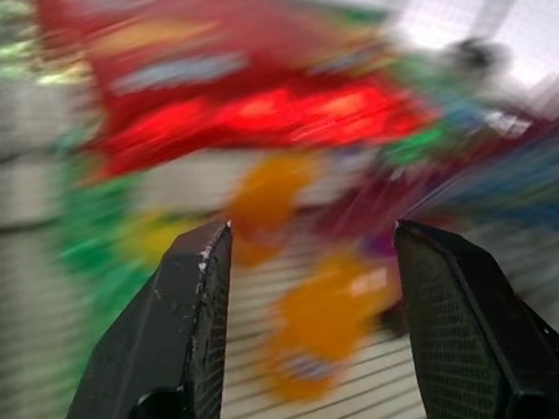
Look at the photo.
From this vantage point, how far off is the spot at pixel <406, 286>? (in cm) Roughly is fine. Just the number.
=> 10
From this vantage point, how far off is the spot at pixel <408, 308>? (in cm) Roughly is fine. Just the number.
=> 10
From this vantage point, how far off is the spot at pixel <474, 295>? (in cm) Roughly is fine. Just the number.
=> 7
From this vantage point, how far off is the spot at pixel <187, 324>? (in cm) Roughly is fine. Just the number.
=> 7
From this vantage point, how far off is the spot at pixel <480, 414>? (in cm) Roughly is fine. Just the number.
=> 7
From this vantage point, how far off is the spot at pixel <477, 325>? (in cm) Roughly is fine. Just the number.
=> 7
